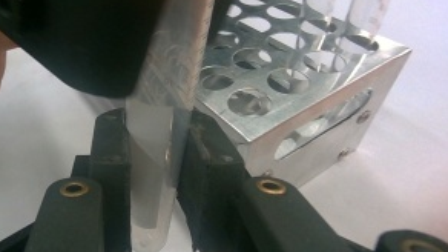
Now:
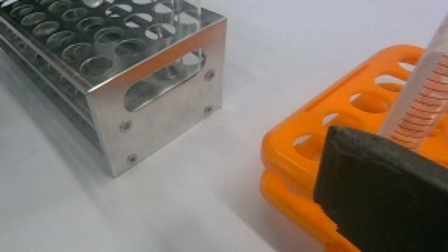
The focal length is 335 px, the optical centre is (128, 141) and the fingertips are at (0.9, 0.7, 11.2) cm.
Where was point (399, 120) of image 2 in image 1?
out of view
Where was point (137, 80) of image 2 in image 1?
[297, 127]
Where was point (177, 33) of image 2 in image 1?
[346, 66]
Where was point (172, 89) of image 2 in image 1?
[321, 135]
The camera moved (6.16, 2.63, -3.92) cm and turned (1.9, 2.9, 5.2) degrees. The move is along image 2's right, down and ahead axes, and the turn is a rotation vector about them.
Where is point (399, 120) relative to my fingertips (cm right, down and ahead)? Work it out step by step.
Same point in image 1: out of view, so can't triangulate
Depth ~ 13.5 cm
Right of the camera ~ 11.1 cm
Down from the camera ~ -0.9 cm
From the fingertips = (right, down, depth) - fingertips = (11.1, -0.9, 13.5) - (0.9, 0.7, 11.2) = (10.2, -1.6, 2.3) cm
Would the fingertips close on that exact spot? no
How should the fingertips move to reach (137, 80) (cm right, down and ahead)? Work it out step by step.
Same point in image 1: (297, 127)
Lens distortion: small
Corrected for the turn = (297, 127) rotated by (-1.9, -2.9, -5.2) degrees = (275, 124)
Shift in x = 275 - 137 = 138 px
Pixels from centre = 275 - 128 = 147 px
Depth = (focal length * move right - pixels from centre * move ahead) / shift = (335 * 6.16 - 147 * (-3.92)) / 138 = (2063.6 - (-576.24)) / 138 = 2639.84 / 138 = 19.1 cm
Right of the camera = (x - centre x) * depth / focal length = (137 - 128) * 19.1 / 335 = 0.5 cm
Down from the camera = (y - centre y) * depth / focal length = (80 - 141) * 19.1 / 335 = -3.5 cm
From the fingertips = (right, down, depth) - fingertips = (0.5, -3.5, 19.1) - (0.9, 0.7, 11.2) = (-0.4, -4.2, 7.9) cm
Would the fingertips close on that exact spot? no
